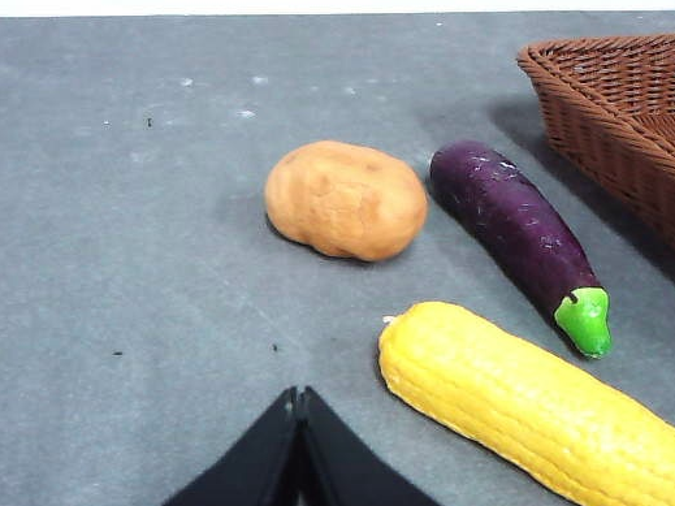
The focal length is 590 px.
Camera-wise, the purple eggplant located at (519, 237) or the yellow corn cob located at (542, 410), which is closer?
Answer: the yellow corn cob
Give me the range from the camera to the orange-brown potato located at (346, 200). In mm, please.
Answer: 300 mm
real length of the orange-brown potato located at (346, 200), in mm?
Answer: 91 mm
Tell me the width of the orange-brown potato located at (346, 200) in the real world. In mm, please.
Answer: 60 mm
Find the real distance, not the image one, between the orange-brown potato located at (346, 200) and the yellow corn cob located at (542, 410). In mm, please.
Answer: 140 mm
